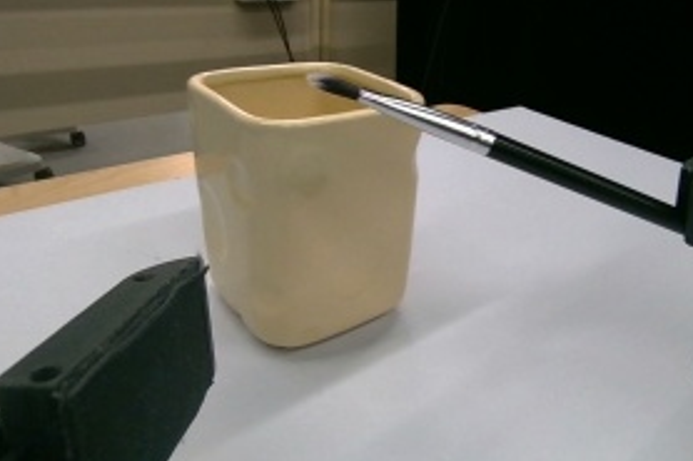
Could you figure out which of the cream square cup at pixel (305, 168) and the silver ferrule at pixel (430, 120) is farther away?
The cream square cup sits farther back.
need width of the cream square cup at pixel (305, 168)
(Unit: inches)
4in, roughly.
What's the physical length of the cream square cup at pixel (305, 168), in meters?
around 0.14m
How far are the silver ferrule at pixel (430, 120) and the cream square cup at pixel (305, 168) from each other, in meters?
Roughly 0.06m in a straight line.
